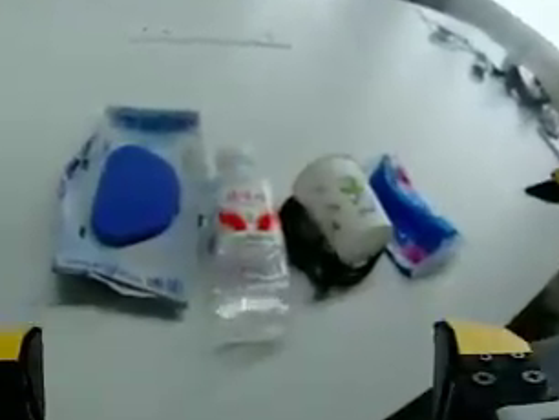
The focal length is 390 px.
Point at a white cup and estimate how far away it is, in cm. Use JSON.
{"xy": [333, 190], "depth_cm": 31.8}
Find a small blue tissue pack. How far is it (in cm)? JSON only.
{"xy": [136, 179], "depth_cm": 34.4}
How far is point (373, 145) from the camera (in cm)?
51.0
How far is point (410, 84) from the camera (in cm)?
71.5
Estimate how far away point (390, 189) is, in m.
0.400
